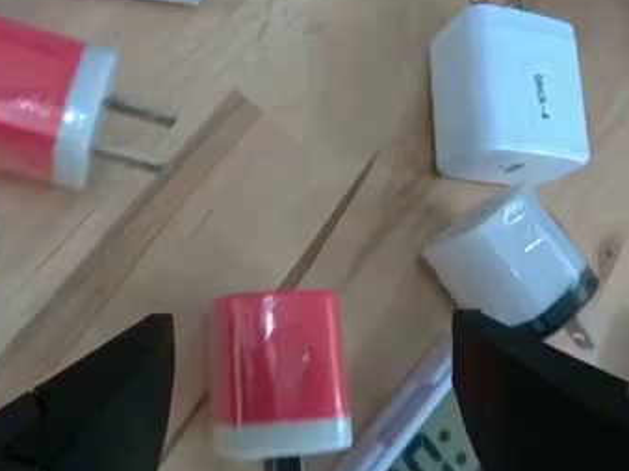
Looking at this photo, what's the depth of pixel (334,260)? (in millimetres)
170
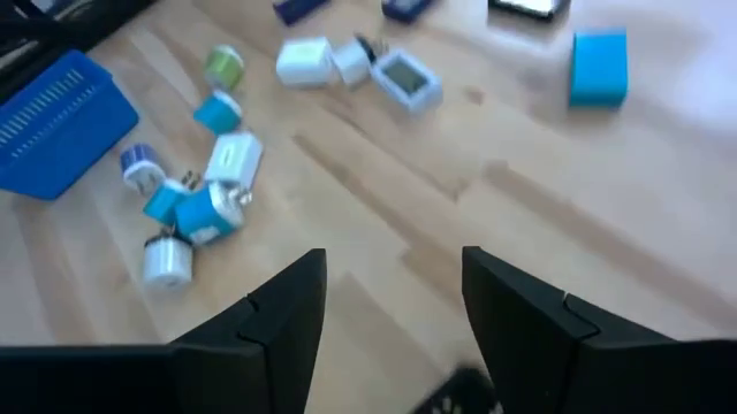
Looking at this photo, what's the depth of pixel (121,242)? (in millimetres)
336
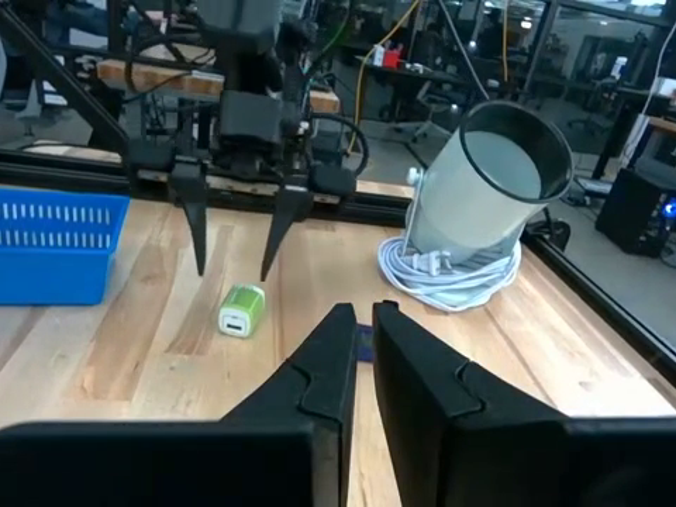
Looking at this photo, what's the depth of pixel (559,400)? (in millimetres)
369
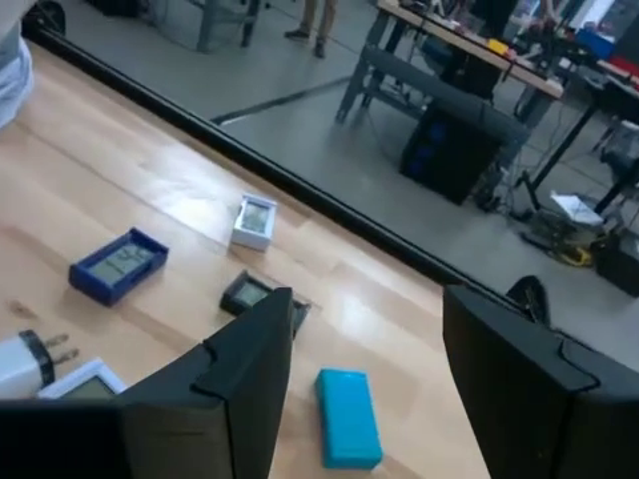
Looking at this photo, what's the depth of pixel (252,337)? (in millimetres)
78
